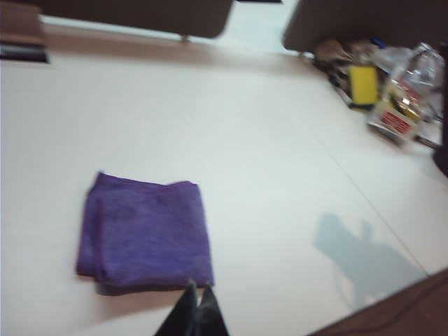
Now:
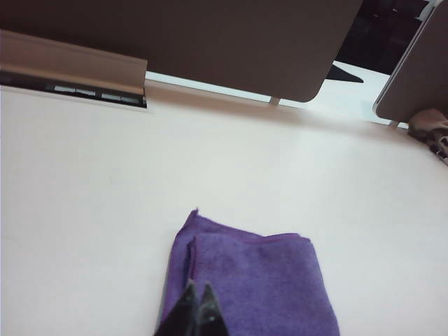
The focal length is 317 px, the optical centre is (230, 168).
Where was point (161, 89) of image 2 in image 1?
[63, 35]
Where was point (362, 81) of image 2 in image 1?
[282, 2]
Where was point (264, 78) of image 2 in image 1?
[171, 18]
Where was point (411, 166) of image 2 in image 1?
[305, 100]
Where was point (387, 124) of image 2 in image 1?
[294, 55]
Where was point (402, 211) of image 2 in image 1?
[285, 145]
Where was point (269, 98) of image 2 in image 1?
[178, 36]
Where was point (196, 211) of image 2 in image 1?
[100, 172]
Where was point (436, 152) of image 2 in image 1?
[332, 82]
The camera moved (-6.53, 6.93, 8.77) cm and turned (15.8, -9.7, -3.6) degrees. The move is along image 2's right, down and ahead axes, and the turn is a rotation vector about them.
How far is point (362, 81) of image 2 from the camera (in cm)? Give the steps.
Match in image 1: (282, 2)
Lens distortion: small
Corrected for the turn = (282, 2) rotated by (-15.8, 9.7, 3.6) degrees = (339, 102)
Shift in x = 339 - 362 = -23 px
Pixels from centre = 339 - 230 = 109 px
Depth = (focal length · move right - pixels from centre · move ahead) / shift = (317 · (-6.53) - 109 · 8.77) / (-23) = (-2070.01 - 955.93) / (-23) = -3025.94 / (-23) = 131.6 cm
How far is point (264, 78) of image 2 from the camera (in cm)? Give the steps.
Match in image 1: (171, 18)
Lens distortion: small
Corrected for the turn = (171, 18) rotated by (-15.8, 9.7, 3.6) degrees = (234, 115)
Shift in y = 115 - 78 = 37 px
Pixels from centre = 115 - 168 = -53 px
Depth = (focal length · move down - pixels from centre · move ahead) / shift = (317 · 6.93 - (-53) · 8.77) / 37 = (2196.81 - (-464.81)) / 37 = 2661.62 / 37 = 71.9 cm
